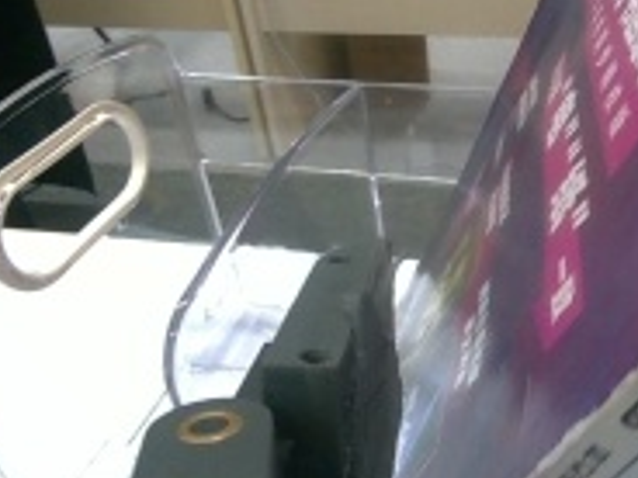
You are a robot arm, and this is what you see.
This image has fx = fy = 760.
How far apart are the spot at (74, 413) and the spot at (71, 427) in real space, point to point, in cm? ~0.8 centimetres
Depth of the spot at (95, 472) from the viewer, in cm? The depth is 31.8 centimetres.
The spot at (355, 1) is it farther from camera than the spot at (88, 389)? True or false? true
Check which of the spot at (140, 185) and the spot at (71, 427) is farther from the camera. My answer is the spot at (71, 427).
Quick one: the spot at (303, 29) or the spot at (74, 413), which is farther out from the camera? The more distant is the spot at (303, 29).
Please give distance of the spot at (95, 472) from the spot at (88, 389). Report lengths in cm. Estimated: 5.0 centimetres.
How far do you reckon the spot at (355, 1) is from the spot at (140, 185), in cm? 130.1 centimetres or so.
